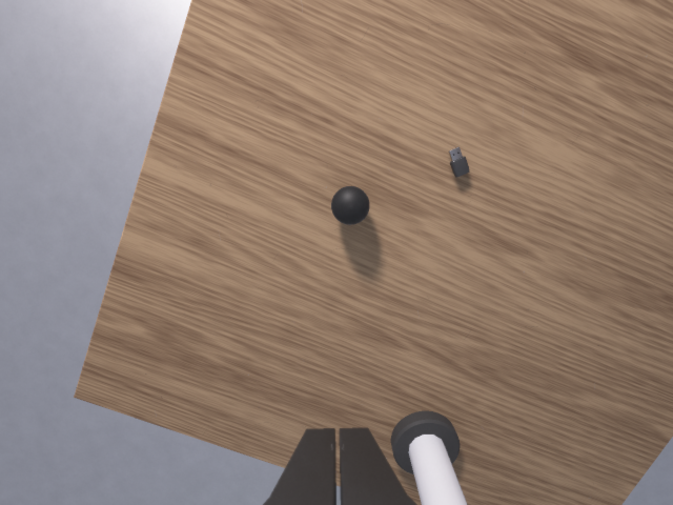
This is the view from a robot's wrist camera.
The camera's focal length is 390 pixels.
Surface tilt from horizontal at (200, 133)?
0 degrees
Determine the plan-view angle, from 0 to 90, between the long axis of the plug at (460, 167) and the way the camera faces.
20 degrees
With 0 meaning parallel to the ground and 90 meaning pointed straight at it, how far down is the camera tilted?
75 degrees
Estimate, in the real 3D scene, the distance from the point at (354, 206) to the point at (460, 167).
129 mm
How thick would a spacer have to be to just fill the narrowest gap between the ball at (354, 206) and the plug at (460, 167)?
101 mm
